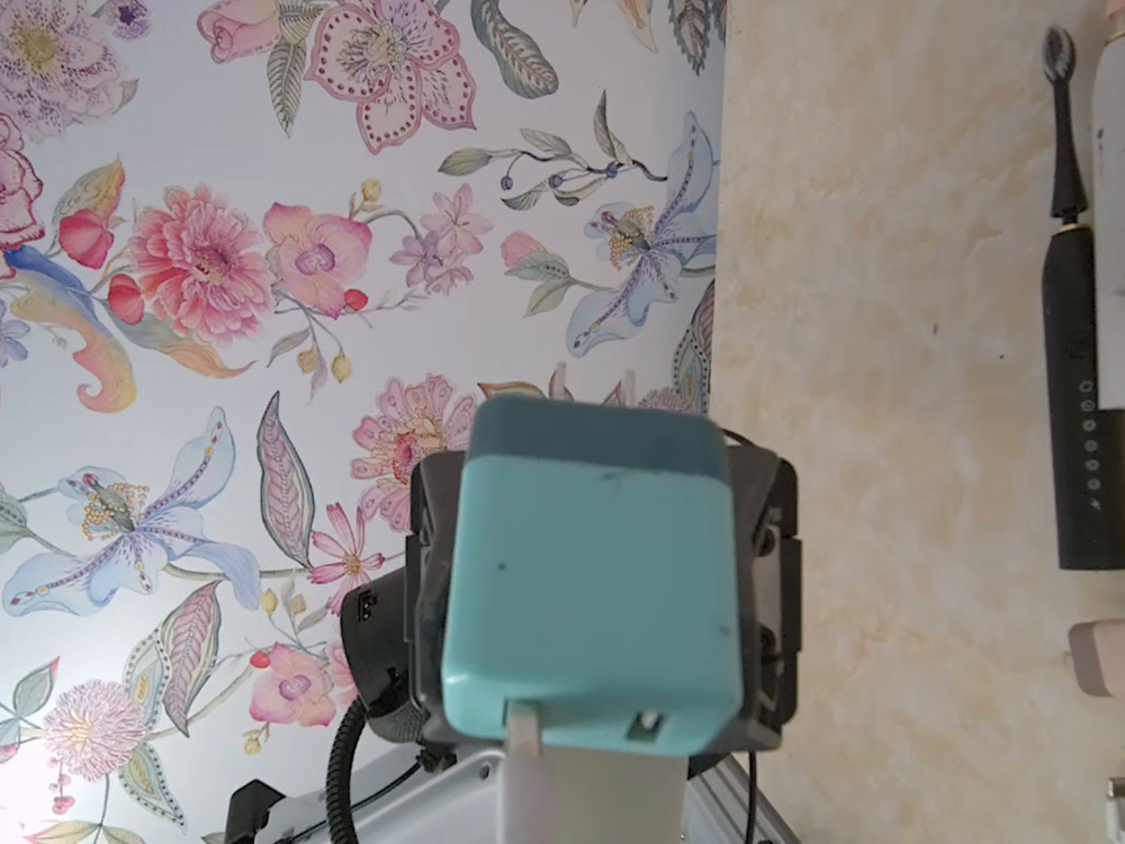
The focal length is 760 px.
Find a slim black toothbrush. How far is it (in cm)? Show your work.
Position in the image: (1087, 429)
Opposite edges: (1057, 27), (1095, 570)
Size in the image = sqrt((1095 - 1057)^2 + (570 - 27)^2) = 544 px
True size: about 21.7 cm
Distance from the camera = focal length * true size / size in the image = 760 * 21.7 / 544 = 30.3 cm
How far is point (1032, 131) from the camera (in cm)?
35.1
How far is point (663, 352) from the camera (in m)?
0.785
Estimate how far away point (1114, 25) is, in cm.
30.6
